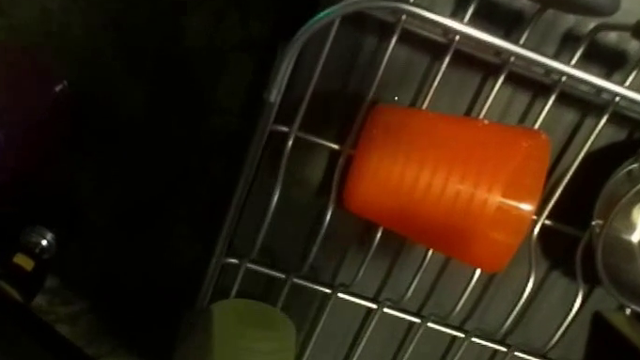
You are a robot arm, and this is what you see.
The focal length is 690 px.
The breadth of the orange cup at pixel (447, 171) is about 0.089 meters.
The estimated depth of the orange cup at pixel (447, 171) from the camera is 0.329 meters.
